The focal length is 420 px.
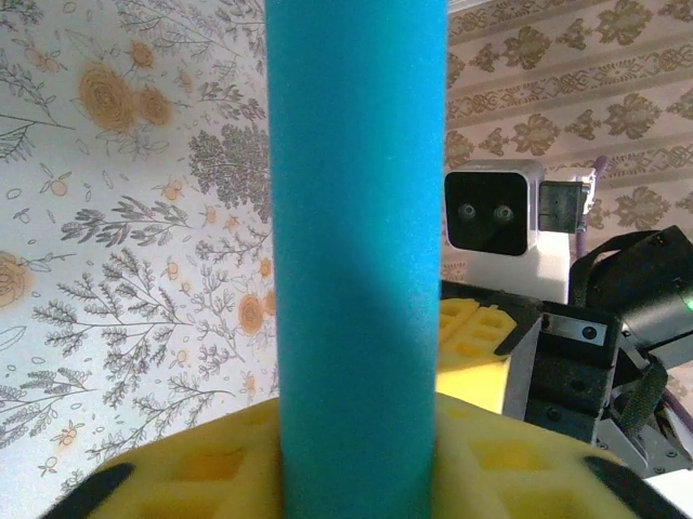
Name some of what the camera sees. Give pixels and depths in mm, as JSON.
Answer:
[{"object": "paper", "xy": [357, 216], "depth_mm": 50}]

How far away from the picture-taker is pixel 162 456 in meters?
0.066

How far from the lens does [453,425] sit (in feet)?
0.243

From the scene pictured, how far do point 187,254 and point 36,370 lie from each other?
139 millimetres

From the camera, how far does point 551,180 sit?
7.52 inches

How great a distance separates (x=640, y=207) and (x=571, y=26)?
302mm

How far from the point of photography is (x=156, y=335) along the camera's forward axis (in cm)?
31.0

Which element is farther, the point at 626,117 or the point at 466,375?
the point at 626,117

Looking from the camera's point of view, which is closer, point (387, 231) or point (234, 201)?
point (387, 231)

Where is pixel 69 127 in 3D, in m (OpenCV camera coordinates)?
(-0.177, -0.084, 0.263)

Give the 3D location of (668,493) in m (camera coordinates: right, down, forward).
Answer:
(0.216, 0.158, 0.284)

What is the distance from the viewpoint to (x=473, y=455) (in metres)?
0.065

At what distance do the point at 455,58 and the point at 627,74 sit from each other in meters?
0.264

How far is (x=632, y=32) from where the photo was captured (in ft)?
2.043

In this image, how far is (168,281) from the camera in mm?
325

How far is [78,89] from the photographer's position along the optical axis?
27.1 centimetres

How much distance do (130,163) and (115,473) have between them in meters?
0.289

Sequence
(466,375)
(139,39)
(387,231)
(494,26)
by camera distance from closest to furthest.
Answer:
1. (387,231)
2. (466,375)
3. (139,39)
4. (494,26)
